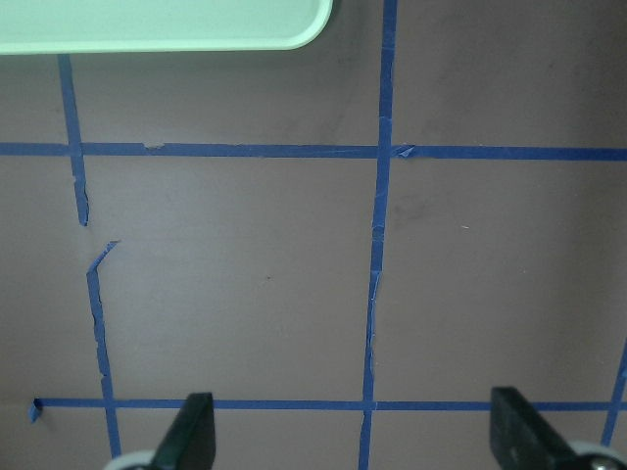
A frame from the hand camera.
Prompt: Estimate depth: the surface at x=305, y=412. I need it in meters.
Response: 0.44 m

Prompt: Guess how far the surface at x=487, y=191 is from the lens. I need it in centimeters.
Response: 37 cm

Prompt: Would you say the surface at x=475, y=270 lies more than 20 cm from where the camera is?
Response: yes

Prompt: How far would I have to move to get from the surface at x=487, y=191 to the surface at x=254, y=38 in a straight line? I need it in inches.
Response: 9 in

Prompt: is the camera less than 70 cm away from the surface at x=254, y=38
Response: yes

